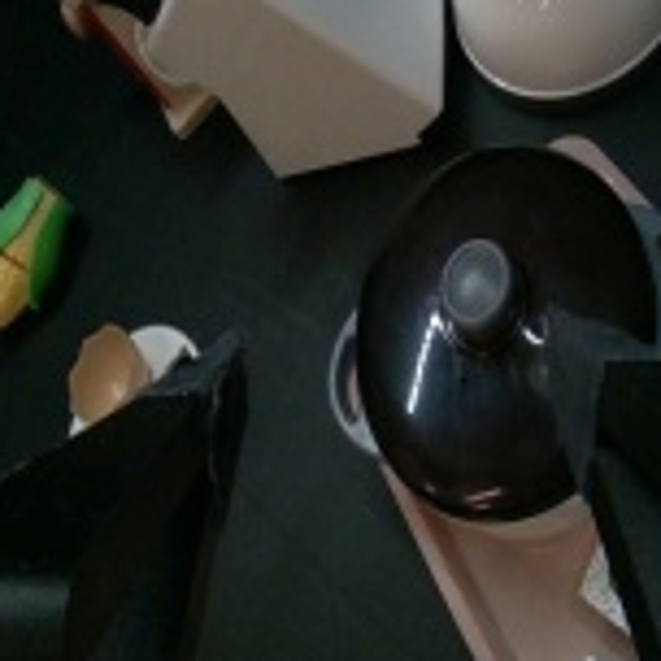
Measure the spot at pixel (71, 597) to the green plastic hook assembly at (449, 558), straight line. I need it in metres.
No green plastic hook assembly in view, so I can't say.
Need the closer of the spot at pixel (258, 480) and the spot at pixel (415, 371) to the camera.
The spot at pixel (415, 371), I think.
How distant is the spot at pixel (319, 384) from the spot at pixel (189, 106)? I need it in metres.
I get 0.190 m.
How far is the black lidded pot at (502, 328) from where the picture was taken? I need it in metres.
It's 0.238 m away.
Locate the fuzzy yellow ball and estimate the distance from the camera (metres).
No fuzzy yellow ball in view, so I can't say.
